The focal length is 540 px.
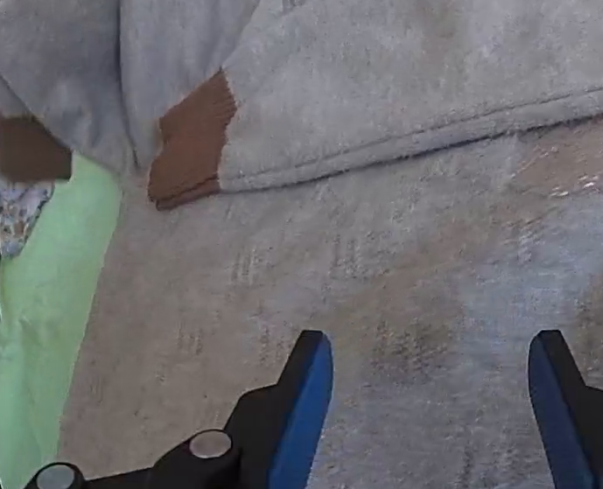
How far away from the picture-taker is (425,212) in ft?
0.60

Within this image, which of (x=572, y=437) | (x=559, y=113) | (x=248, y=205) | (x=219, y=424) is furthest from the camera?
(x=248, y=205)

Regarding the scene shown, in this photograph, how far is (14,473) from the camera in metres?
0.37

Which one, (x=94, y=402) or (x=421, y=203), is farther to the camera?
(x=94, y=402)

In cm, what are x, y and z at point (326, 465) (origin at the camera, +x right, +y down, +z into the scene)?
(0.5, 7.3, 16.8)

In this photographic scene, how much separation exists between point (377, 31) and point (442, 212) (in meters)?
0.12

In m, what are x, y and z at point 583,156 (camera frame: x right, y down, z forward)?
(0.086, -0.027, 0.148)

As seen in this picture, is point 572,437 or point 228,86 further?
point 228,86

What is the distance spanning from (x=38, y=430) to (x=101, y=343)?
113mm

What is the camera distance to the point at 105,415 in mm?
285

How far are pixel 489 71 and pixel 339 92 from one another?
81mm

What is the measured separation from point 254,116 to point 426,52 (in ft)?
0.36

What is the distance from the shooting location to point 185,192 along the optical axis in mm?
314

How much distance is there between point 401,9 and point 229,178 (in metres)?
0.12

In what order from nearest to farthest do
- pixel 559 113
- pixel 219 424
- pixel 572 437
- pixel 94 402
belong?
pixel 572 437
pixel 559 113
pixel 219 424
pixel 94 402

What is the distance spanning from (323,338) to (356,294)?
73 millimetres

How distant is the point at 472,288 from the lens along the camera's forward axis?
15.5cm

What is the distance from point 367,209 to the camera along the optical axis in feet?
0.66

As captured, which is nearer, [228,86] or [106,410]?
[106,410]

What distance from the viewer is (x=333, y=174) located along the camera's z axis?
231 mm

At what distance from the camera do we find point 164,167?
0.34m

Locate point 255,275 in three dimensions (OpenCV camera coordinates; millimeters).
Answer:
(-21, 13, 237)

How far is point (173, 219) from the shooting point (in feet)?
1.06
